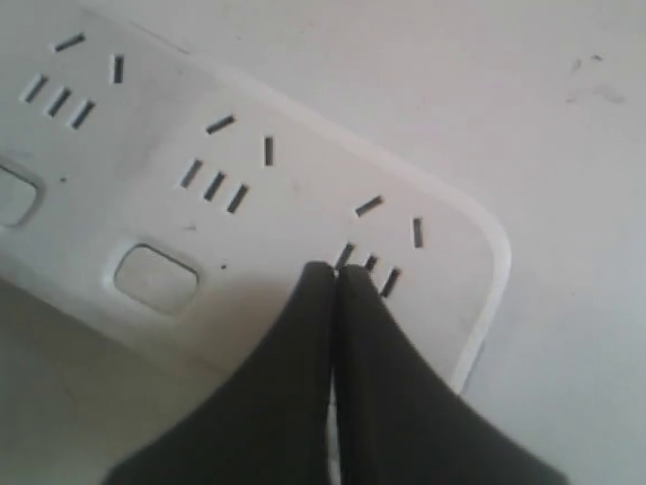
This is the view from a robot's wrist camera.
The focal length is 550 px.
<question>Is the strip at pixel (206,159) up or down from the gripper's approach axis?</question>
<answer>up</answer>
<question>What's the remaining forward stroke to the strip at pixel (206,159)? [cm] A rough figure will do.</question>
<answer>3 cm</answer>
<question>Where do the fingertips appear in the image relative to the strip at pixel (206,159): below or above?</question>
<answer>below</answer>
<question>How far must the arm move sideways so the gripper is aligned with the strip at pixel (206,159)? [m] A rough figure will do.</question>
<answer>0.03 m left</answer>
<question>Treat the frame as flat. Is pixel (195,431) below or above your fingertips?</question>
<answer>below</answer>
